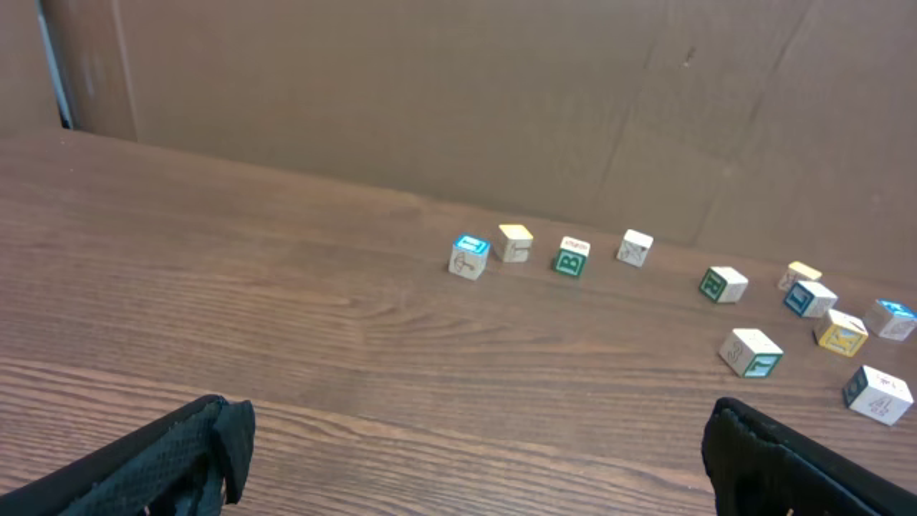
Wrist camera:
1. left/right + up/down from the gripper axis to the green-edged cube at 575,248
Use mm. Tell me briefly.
Move 122 mm to the right and 135 mm down.
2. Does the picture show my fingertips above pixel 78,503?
Yes.
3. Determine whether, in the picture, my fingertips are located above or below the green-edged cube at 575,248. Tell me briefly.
In the picture, the fingertips are below the green-edged cube at 575,248.
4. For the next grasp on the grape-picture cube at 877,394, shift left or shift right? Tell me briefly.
That's right.
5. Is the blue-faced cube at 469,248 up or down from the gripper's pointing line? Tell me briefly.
It's down in the gripper's frame.
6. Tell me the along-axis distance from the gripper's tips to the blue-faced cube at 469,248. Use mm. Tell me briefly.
341 mm in the pointing direction.
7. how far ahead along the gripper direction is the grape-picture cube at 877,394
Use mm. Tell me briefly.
The grape-picture cube at 877,394: 219 mm.
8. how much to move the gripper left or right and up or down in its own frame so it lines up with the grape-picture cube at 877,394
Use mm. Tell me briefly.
It's 340 mm to the right and 192 mm down.
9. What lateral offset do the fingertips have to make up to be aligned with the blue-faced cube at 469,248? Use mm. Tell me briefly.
Maybe 9 mm to the right.
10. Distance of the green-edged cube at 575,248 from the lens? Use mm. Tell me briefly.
Around 495 mm.
